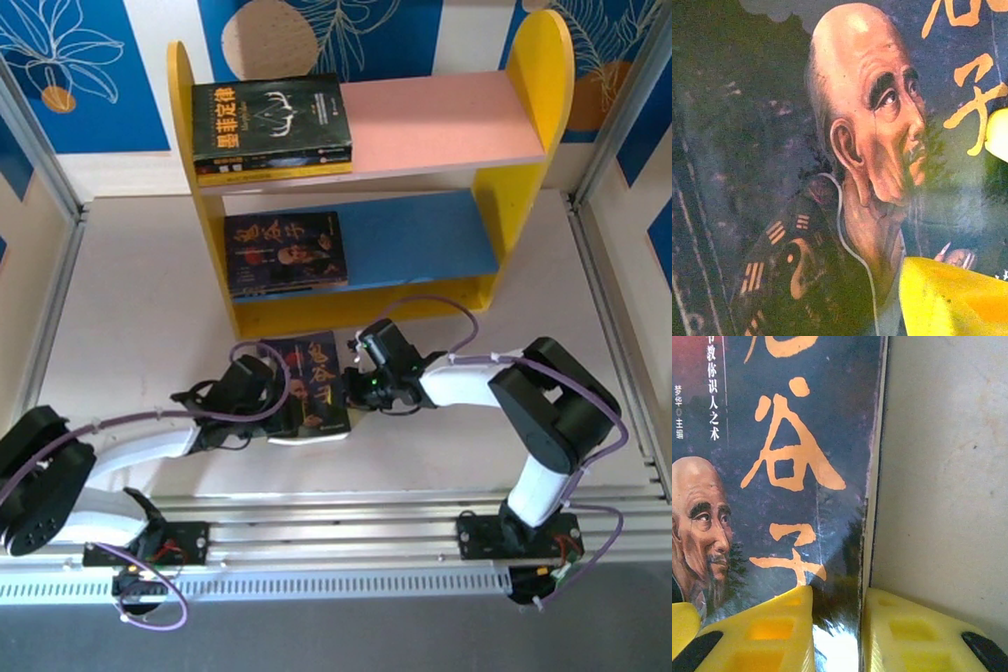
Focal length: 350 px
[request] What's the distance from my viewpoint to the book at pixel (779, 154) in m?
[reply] 0.076
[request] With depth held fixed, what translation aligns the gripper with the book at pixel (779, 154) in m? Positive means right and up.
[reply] (-0.005, 0.037)
